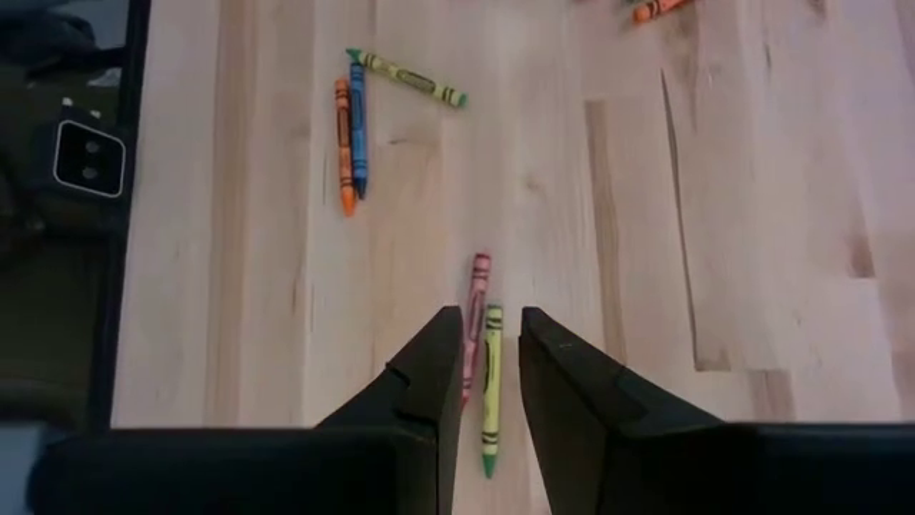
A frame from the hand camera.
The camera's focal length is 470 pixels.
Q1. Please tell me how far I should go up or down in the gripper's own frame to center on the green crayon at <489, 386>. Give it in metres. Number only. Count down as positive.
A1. 0.100

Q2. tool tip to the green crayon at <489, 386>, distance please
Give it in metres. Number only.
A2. 0.153

